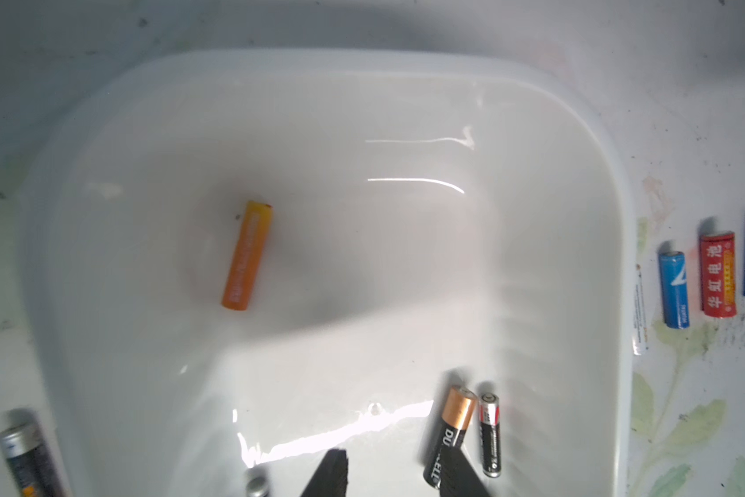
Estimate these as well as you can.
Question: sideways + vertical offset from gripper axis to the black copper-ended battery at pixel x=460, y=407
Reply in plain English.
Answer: Aligning the claw with the black copper-ended battery at pixel x=460, y=407 in the gripper frame takes 0.034m right and 0.035m down.

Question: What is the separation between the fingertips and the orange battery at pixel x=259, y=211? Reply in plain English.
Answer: Measured at the fingertips, my distance to the orange battery at pixel x=259, y=211 is 0.100m.

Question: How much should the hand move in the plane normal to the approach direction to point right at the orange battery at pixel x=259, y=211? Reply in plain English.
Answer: Aligning the claw with the orange battery at pixel x=259, y=211 in the gripper frame takes 0.057m left and 0.056m up.

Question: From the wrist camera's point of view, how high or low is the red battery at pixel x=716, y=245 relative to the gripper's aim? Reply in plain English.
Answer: To bring the jaws onto the red battery at pixel x=716, y=245 vertically in the wrist view, the gripper should travel 0.028m up.

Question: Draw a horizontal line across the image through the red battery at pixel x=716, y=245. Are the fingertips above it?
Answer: No.

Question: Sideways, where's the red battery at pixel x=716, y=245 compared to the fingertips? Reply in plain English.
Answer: The left/right gap between the gripper fingers and the red battery at pixel x=716, y=245 measures 0.187m right.

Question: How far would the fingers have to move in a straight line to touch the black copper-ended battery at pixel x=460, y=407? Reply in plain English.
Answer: The black copper-ended battery at pixel x=460, y=407 is located 0.068m from the end effector's fingertips.

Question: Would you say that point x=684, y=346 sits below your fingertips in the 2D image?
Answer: No.

